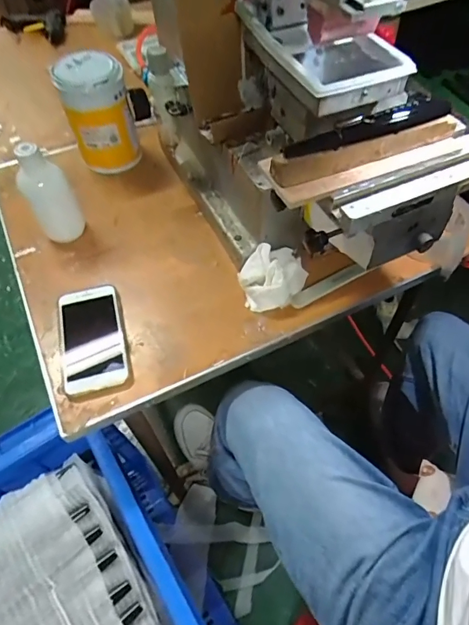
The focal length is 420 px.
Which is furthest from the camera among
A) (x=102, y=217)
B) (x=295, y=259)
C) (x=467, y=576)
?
(x=102, y=217)

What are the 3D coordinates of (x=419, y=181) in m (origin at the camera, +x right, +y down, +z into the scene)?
(0.181, -0.127, 0.402)

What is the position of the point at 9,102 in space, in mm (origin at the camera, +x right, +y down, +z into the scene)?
(-428, -400, 859)

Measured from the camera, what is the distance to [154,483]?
1.083m

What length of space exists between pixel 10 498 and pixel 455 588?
0.497m

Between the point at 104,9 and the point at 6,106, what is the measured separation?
1.154 ft

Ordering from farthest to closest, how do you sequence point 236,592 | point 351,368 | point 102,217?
point 351,368 > point 236,592 > point 102,217

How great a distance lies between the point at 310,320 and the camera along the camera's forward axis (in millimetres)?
583

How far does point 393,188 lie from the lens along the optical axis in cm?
39.7

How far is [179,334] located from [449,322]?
0.446 m

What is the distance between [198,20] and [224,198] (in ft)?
0.714

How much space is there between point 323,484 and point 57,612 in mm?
316

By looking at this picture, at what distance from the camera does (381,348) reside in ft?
3.727

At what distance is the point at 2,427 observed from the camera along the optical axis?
1.269 meters

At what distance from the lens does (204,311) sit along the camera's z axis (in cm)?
59.5

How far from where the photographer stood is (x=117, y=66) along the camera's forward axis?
2.216ft

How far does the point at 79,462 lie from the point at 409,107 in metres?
0.578

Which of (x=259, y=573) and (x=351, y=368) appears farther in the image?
(x=351, y=368)

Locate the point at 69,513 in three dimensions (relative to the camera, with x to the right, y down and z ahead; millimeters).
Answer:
(-194, 239, 506)

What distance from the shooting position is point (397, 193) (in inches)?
15.47

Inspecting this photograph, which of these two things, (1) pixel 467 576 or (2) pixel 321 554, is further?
(2) pixel 321 554

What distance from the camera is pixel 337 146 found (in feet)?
1.248

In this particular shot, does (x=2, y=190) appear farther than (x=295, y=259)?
Yes
